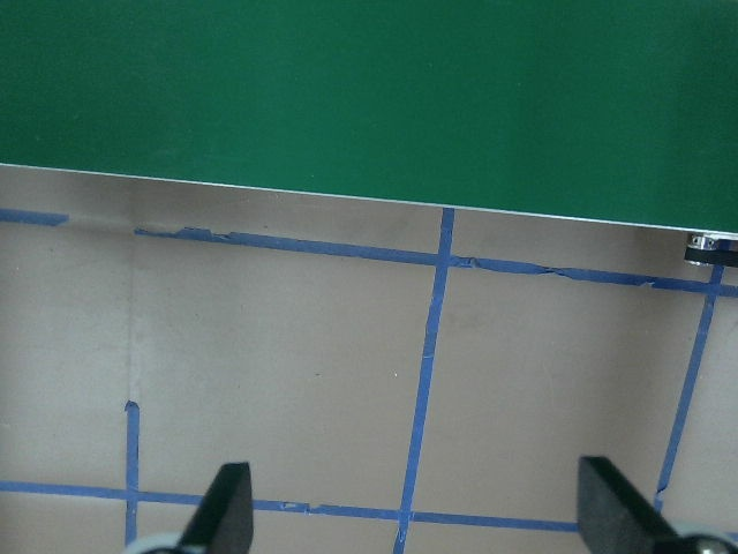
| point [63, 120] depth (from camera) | 340mm |
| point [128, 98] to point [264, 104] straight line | 86mm |
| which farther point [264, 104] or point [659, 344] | point [659, 344] |
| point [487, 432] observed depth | 479mm |
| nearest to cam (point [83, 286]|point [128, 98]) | point [128, 98] |
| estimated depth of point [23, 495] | 470mm |
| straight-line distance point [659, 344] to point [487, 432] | 169mm |
